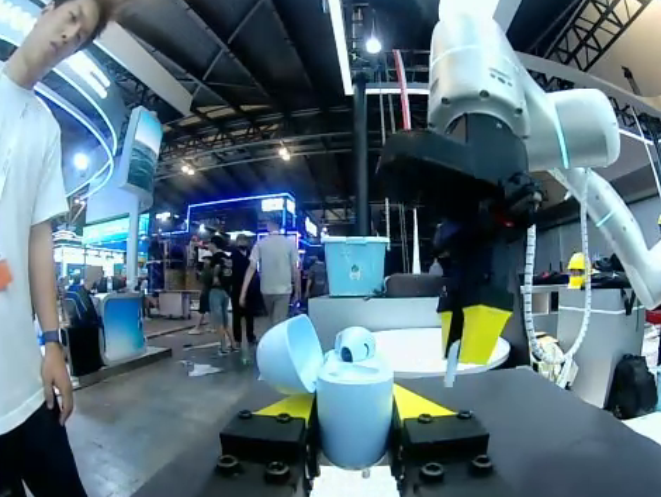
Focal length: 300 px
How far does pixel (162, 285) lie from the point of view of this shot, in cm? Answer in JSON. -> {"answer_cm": 519.2}
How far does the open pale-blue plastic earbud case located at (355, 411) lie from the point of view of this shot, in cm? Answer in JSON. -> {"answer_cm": 8.0}
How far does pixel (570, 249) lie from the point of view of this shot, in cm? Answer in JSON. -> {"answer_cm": 452.6}
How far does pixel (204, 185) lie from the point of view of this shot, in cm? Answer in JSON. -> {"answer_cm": 605.2}
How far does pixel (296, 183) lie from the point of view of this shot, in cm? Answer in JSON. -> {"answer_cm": 618.2}
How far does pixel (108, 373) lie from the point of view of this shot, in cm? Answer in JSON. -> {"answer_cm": 202.0}
